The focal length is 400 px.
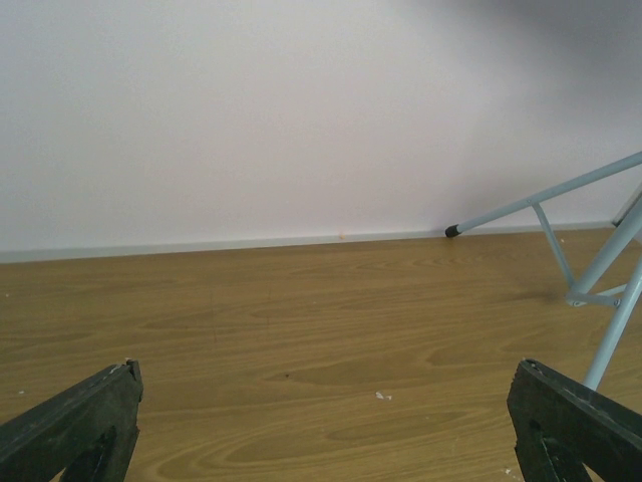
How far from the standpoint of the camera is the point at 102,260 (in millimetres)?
520

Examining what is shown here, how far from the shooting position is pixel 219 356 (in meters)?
0.44

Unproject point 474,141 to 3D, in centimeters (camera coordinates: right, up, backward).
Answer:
(23.9, 16.0, -60.2)

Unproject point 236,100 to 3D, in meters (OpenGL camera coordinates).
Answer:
(-0.100, 0.172, -0.469)

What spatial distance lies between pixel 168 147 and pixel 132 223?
12.8 cm

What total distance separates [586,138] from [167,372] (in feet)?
2.39

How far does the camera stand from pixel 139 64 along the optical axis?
418 millimetres

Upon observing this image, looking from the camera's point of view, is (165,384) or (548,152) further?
(548,152)

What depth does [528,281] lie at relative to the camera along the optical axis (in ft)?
2.02

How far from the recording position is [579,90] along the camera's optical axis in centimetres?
58.9

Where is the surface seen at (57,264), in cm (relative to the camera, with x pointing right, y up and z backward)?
(-33.9, -2.5, -50.5)

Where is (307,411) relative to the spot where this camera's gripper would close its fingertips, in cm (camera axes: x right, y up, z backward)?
(-1.3, -13.6, -30.7)

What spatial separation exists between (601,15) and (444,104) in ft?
0.76

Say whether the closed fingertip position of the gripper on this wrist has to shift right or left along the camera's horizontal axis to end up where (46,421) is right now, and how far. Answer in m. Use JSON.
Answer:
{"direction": "left", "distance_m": 0.047}

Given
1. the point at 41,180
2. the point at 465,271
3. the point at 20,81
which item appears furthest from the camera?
the point at 465,271

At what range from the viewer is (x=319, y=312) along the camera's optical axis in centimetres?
50.7

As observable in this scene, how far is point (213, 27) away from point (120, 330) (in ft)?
1.14

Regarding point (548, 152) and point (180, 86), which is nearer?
point (180, 86)

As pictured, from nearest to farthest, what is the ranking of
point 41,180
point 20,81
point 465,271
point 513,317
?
1. point 20,81
2. point 41,180
3. point 513,317
4. point 465,271

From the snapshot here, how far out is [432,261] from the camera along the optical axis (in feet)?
2.03

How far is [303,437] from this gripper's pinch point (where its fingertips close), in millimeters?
325

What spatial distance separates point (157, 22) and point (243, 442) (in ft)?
1.39

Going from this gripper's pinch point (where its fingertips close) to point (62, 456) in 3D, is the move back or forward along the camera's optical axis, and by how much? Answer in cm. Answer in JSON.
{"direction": "back", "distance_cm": 2.7}

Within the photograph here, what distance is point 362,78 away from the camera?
0.49 metres

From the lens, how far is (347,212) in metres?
0.63

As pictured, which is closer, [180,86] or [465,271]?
[180,86]

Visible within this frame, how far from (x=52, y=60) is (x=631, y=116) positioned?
2.738 feet
